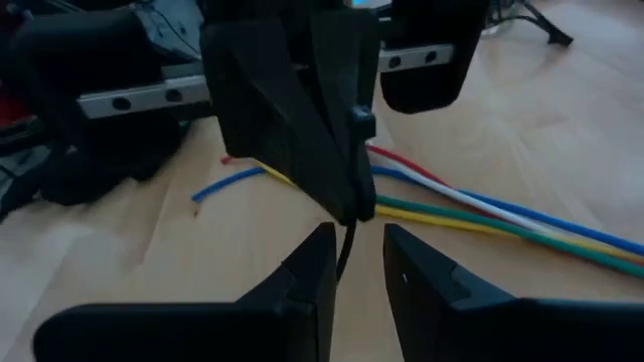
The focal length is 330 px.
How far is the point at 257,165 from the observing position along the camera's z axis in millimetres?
305

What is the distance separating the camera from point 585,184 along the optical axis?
201 millimetres

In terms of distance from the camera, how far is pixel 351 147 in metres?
0.125

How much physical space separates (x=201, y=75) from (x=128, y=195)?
0.240 meters

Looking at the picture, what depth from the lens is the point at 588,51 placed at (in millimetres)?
297

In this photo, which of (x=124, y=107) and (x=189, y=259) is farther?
(x=189, y=259)

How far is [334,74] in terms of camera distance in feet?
0.429

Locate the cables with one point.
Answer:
(483,216)

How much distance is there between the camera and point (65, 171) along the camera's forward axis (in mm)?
335

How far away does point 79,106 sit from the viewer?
129mm

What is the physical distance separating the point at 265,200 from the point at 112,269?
0.132m

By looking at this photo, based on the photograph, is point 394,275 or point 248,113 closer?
point 394,275

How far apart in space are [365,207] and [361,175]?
1.2 cm

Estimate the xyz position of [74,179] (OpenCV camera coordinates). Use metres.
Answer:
(-0.256, -0.003, 0.331)

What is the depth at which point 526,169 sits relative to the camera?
221 millimetres

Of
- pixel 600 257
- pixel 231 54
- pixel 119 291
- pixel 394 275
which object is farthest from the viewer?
pixel 119 291

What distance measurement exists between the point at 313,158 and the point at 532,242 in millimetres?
143

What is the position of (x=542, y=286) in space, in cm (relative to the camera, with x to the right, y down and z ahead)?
(11.2, 5.4, 16.7)
